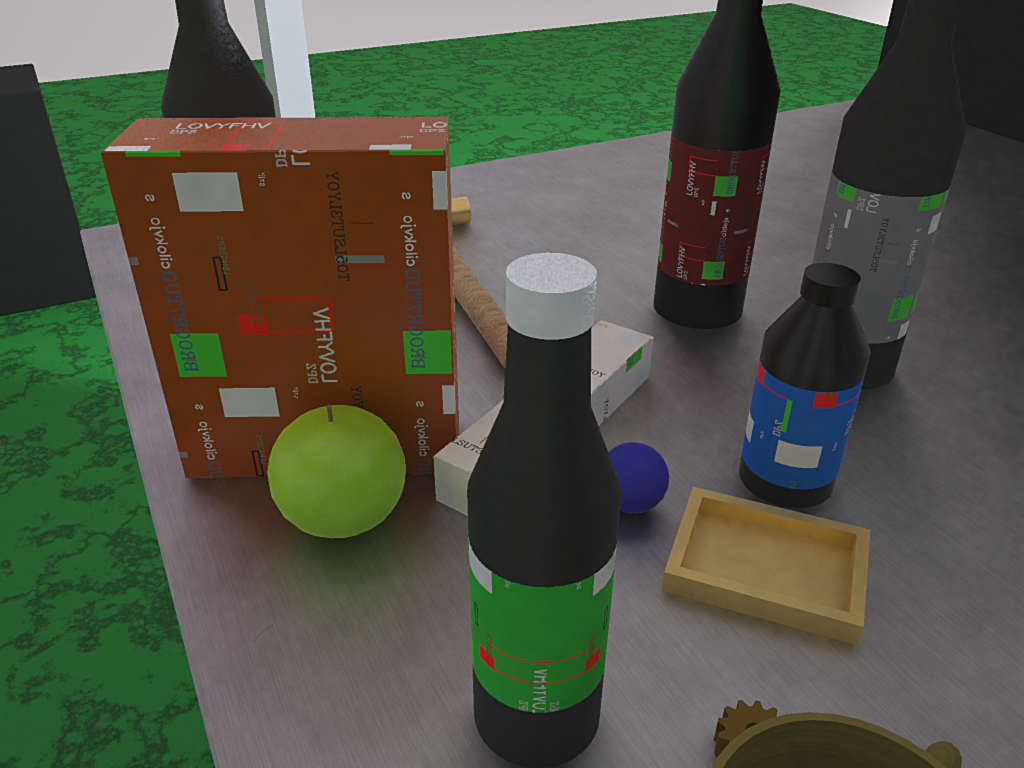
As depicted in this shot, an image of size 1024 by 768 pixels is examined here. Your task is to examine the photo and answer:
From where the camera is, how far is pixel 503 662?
357 mm

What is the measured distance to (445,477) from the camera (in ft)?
1.715

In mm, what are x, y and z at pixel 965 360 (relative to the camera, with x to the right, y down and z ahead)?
(355, -18, 681)

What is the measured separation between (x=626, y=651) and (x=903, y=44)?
406 mm

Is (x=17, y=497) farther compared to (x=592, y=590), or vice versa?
(x=17, y=497)

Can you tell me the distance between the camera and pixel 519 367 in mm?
295

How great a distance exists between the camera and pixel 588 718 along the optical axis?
1.266ft

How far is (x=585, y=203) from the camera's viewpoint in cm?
94.7

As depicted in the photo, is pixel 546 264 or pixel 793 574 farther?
pixel 793 574

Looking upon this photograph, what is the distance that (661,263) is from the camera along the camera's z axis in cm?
71.9

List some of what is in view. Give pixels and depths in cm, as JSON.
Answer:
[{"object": "bottle", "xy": [806, 392], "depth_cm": 49.1}, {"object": "ball", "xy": [639, 476], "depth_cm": 50.5}]

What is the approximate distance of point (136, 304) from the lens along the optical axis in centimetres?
75.0

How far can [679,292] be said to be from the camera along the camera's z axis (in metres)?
0.710

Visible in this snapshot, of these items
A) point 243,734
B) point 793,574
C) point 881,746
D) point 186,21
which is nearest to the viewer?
point 881,746

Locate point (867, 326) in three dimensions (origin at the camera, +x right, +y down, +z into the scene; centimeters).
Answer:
(25.2, -4.1, 61.6)

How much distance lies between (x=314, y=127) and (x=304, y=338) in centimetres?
11.7

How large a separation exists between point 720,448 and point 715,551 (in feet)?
0.338

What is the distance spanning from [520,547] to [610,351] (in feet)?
1.051
